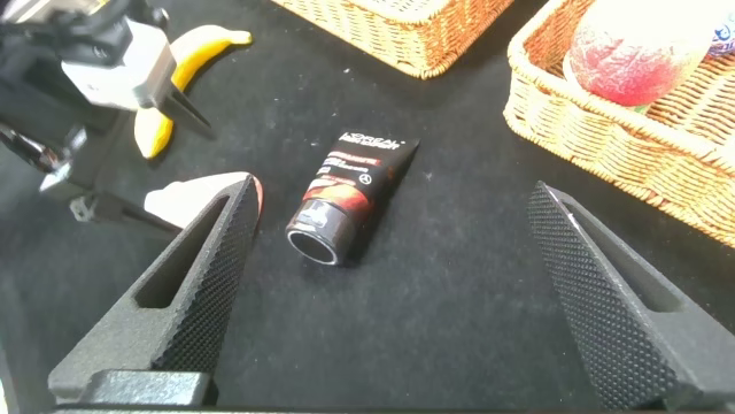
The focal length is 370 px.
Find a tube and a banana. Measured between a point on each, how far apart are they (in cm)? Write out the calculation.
Tube: at (365, 160), depth ≈ 30.1 cm
Banana: at (208, 39), depth ≈ 43.9 cm
Offset in the image plane ≈ 24.7 cm
Depth offset = 43.9 - 30.1 = 13.8 cm
Distance = √(offset in the image plane² + depth offset²) = √(24.7² + 13.8²) = 28.3 cm
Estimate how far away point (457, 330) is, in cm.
25.0
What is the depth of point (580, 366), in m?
0.222
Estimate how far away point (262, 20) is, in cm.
46.3
